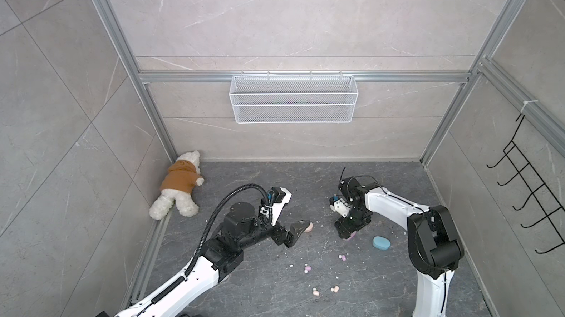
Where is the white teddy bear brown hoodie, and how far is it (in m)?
(181, 177), 1.070 m
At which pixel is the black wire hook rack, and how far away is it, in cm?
(512, 151), 78.5 cm
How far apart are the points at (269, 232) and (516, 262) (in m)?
0.77
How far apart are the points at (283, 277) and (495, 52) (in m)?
1.03
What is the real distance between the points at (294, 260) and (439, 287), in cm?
47.1
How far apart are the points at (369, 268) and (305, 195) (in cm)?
37.7
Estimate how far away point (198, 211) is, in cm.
104.2
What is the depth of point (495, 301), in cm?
87.8
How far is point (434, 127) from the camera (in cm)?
113.2
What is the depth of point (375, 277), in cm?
88.1
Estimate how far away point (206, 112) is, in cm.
106.7
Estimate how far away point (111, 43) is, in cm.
82.4
